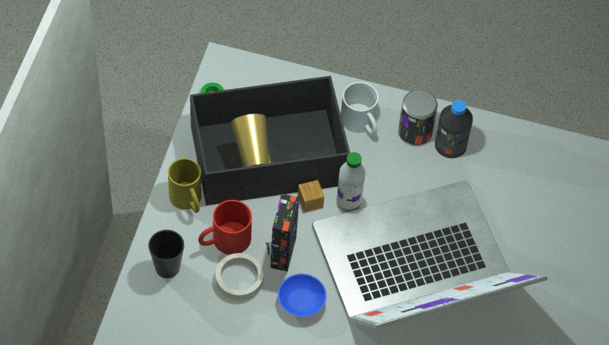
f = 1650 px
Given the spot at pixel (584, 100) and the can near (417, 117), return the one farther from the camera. the spot at pixel (584, 100)
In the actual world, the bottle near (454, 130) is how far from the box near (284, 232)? 0.46 metres
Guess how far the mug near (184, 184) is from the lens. 3.46 metres
